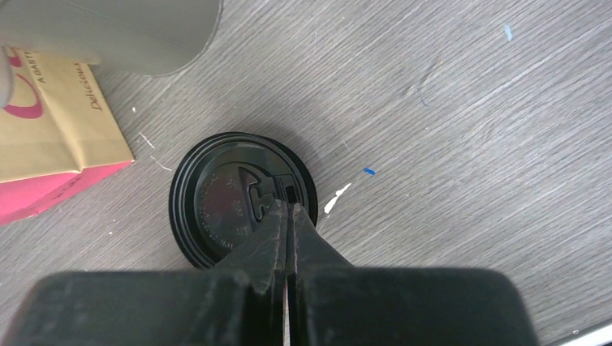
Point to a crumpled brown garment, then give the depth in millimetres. This photo doesn't show any crumpled brown garment.
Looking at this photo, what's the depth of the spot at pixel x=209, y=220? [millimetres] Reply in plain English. From the viewpoint of this photo, the spot at pixel x=209, y=220 is 226 millimeters away.
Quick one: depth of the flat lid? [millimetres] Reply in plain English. The range from the camera to the flat lid is 224 millimeters.
